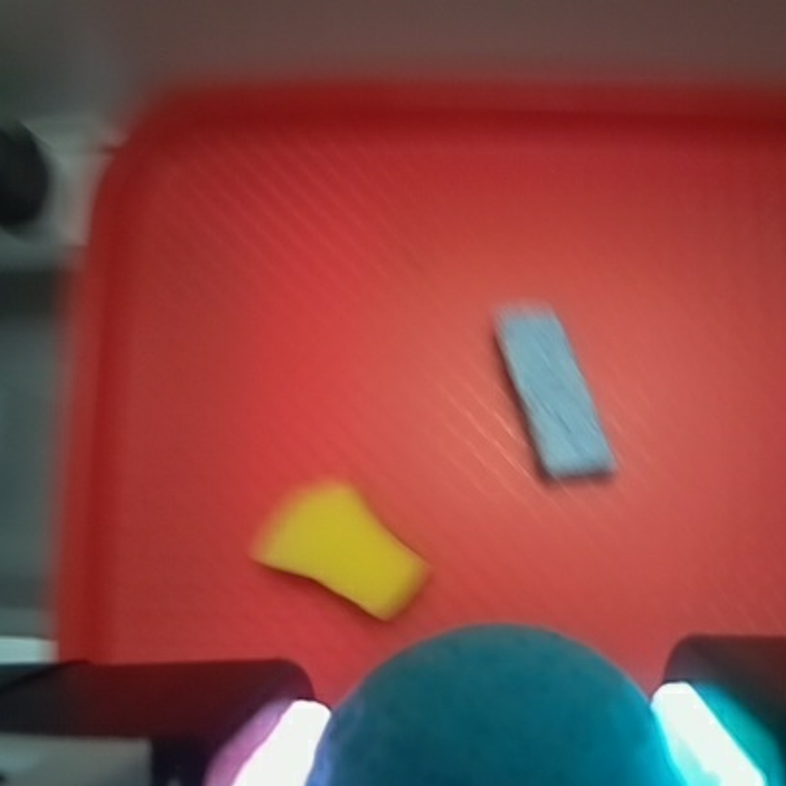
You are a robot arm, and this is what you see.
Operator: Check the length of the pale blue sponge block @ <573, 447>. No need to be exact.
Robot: Around 67 mm long.
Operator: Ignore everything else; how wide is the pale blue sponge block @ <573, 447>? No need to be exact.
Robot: About 25 mm, judging by the image.
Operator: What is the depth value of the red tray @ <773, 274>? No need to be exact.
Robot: The camera is 248 mm from the red tray @ <773, 274>.
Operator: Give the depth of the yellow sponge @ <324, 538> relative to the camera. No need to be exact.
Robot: It's 230 mm away.
